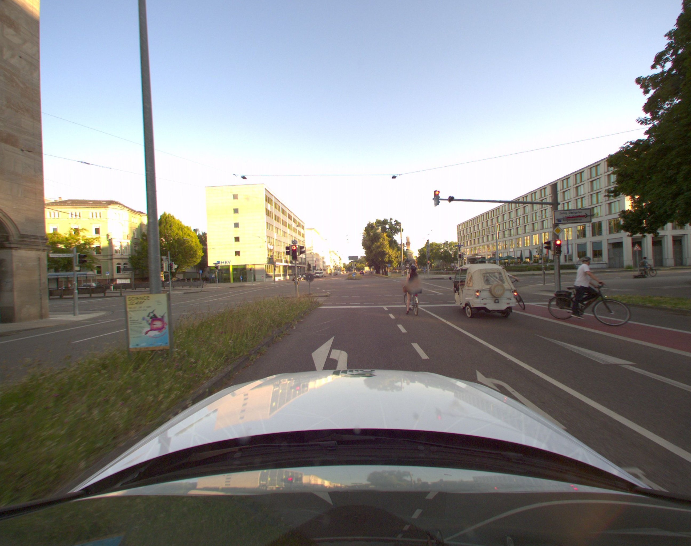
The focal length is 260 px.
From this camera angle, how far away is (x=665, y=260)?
5036cm

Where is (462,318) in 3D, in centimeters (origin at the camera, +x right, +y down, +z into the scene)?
(362, 149, 836)

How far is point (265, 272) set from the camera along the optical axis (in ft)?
200

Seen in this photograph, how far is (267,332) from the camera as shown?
19.2 feet

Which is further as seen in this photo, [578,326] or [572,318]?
[572,318]

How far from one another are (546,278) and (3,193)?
32569mm

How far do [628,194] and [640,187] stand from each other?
1.45m

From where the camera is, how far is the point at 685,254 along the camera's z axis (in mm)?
50221

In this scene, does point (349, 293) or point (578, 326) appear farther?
point (349, 293)

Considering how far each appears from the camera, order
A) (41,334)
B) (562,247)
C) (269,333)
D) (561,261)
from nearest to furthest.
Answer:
(269,333) → (41,334) → (562,247) → (561,261)

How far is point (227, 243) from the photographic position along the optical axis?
6065 centimetres

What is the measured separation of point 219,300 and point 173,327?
16.6m

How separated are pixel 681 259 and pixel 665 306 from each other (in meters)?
67.9

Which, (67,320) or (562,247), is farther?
(562,247)

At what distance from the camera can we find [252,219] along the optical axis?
60.5 metres

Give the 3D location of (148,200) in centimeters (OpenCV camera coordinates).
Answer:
(-345, -119, 442)

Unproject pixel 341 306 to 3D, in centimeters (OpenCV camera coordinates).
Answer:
(-39, 156, 1153)

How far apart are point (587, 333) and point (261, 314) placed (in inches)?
315

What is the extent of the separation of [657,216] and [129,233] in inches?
2954

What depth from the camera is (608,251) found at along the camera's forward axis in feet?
178

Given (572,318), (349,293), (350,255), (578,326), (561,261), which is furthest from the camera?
(561,261)

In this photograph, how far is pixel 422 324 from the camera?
737cm

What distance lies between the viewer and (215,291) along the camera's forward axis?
2810 centimetres
